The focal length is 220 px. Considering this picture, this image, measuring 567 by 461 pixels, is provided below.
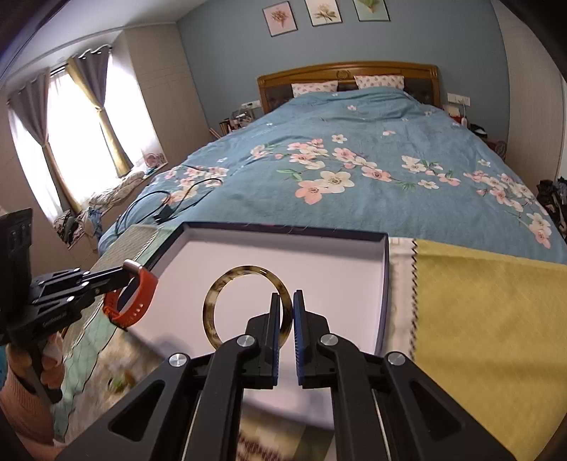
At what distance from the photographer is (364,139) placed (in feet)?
2.465

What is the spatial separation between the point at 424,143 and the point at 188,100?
2669mm

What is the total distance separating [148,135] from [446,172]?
8.830ft

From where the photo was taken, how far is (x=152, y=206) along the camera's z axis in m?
0.743

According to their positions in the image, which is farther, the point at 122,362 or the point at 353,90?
the point at 353,90

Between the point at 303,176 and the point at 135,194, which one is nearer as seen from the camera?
the point at 303,176

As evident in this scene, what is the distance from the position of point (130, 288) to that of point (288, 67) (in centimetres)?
235.7

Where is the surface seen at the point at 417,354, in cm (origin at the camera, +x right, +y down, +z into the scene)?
(11.1, 9.1, 14.1)

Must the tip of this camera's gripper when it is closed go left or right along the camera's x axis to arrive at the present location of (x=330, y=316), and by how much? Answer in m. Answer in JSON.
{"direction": "right", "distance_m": 0.041}

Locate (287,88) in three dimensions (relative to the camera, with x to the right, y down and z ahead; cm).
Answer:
(2.8, -155.6, 175.1)

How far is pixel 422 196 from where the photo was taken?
41.5 cm

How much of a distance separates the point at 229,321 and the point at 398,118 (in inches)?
54.89

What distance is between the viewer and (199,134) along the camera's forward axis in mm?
2415

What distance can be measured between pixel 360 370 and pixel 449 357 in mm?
145

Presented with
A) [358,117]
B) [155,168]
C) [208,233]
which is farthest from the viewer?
[155,168]

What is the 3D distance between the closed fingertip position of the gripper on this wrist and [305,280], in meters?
0.100

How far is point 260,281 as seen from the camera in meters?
0.238

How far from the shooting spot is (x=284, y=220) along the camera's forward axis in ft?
1.487

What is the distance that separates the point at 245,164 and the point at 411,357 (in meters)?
0.698

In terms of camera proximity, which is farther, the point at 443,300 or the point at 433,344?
the point at 443,300

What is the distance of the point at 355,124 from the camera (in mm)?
941

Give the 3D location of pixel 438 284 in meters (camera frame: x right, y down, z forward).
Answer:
(0.157, 0.040, 0.179)

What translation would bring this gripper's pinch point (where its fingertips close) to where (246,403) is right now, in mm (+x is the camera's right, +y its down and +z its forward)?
(-33, 94, 14)

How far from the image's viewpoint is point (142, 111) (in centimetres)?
166.0

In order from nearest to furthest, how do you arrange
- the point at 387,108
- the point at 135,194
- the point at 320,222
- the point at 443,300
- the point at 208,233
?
the point at 443,300
the point at 208,233
the point at 320,222
the point at 387,108
the point at 135,194

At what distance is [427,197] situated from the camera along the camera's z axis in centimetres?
41.1

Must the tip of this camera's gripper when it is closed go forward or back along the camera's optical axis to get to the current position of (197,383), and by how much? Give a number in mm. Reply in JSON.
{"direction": "back", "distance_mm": 70}
